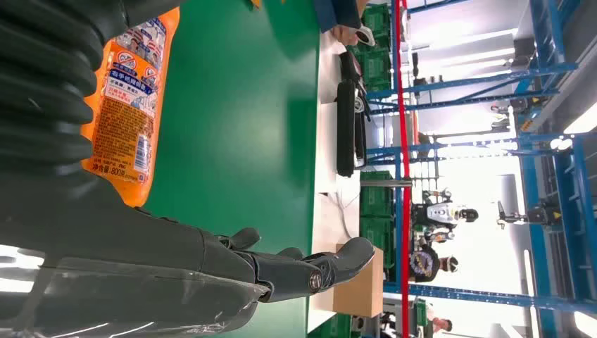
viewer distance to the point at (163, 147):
37.9 cm
